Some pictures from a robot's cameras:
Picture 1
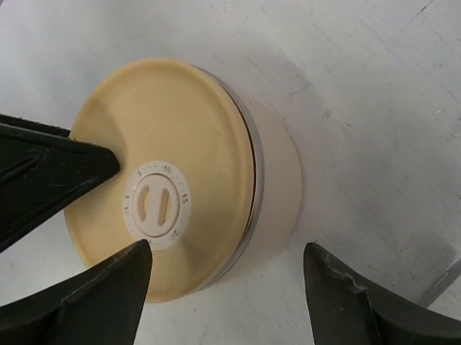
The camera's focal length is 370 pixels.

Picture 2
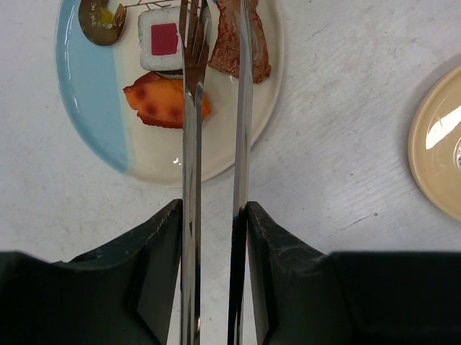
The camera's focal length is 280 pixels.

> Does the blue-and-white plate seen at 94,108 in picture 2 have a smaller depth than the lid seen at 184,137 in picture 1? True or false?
false
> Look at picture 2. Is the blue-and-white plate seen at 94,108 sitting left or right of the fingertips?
left
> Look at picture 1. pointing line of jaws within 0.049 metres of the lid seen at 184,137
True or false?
true
